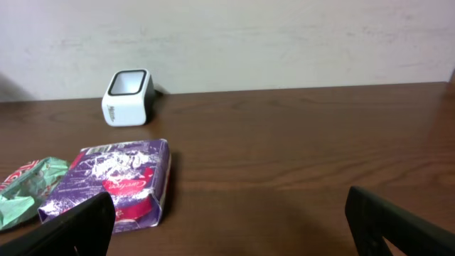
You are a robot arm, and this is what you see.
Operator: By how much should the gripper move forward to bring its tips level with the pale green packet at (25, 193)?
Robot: Estimated 0.149 m.
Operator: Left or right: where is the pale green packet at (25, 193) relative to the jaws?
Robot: Left, that's it.
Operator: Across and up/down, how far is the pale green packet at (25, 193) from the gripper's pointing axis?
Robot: It's 0.247 m to the left and 0.120 m down.
